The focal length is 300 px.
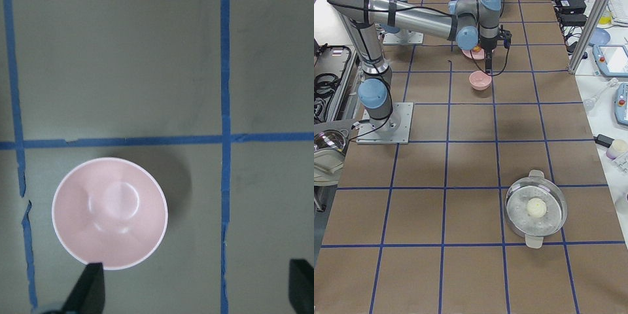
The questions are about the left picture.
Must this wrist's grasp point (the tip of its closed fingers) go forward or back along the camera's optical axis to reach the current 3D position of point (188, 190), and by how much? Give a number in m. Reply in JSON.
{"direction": "forward", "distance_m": 0.200}

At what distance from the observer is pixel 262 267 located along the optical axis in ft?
1.203

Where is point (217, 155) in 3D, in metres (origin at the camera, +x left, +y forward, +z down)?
(-0.070, 0.351, -0.002)

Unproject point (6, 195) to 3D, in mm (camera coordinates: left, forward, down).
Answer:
(179, 371, 47)

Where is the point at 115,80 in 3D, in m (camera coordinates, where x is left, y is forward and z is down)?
(0.046, 0.346, -0.087)

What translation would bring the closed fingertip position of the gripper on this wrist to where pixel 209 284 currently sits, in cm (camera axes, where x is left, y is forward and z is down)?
(-4.5, 21.4, 10.0)

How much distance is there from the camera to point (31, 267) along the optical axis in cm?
38.3

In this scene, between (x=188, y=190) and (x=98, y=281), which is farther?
(x=188, y=190)

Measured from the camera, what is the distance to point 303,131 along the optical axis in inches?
13.45

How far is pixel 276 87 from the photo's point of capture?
1.105 ft

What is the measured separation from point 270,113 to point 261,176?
74 mm

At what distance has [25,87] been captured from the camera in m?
0.352

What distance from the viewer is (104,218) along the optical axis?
364mm

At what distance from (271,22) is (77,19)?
21.3cm

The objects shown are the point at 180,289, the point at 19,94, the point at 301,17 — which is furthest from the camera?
the point at 180,289

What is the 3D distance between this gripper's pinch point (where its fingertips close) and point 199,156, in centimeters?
20.4

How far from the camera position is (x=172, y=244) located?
1.212 ft

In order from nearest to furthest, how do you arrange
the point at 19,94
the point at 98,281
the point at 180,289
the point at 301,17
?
the point at 98,281 < the point at 301,17 < the point at 19,94 < the point at 180,289

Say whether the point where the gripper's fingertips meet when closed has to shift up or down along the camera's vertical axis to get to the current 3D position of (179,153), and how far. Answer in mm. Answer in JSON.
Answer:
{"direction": "up", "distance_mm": 62}

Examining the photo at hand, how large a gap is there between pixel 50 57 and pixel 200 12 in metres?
0.173

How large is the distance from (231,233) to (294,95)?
0.177 m

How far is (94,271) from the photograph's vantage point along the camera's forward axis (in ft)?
0.444

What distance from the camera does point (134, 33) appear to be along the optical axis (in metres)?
0.337

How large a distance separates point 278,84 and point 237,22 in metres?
0.082

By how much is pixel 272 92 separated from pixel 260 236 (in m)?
0.170

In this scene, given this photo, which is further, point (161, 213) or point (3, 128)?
point (3, 128)
